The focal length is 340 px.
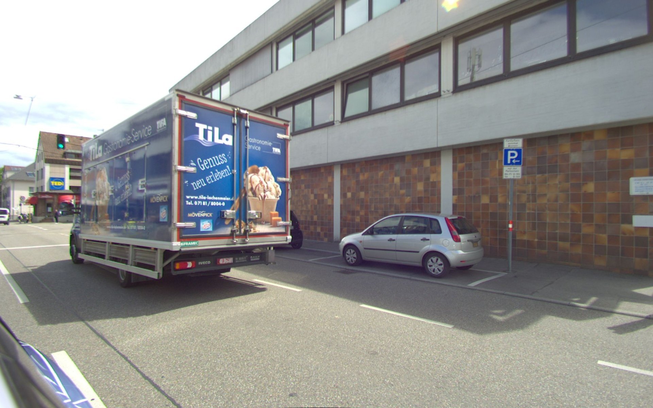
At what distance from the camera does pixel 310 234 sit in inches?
236

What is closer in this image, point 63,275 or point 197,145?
point 197,145

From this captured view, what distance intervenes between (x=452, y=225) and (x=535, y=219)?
127 inches

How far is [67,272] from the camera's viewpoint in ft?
27.5

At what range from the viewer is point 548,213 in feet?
29.7

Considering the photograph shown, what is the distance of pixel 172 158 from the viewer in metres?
4.98

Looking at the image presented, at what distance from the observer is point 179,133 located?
4.87 m

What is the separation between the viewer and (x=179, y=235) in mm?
4822

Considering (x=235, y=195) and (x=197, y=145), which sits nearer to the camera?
(x=197, y=145)

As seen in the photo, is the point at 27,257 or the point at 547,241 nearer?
the point at 547,241

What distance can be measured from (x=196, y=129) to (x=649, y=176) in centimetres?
953

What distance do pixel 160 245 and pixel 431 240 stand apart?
18.4ft

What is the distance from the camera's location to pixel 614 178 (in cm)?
802

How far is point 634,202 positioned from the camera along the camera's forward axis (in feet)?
25.6

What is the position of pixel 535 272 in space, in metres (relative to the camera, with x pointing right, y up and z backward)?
(5.12, -1.62, -8.11)

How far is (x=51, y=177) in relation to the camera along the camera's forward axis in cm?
5813

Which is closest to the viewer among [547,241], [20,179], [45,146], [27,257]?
[547,241]

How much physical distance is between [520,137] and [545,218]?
7.91 ft

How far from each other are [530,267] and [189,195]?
8.41 m

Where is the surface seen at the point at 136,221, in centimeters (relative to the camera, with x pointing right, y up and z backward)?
(-324, -31, -595)

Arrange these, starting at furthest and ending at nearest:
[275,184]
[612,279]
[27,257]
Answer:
[27,257], [612,279], [275,184]

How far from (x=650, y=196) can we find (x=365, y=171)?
8.49 metres

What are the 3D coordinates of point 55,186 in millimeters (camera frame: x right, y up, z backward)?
(-45691, 2673, -58263)
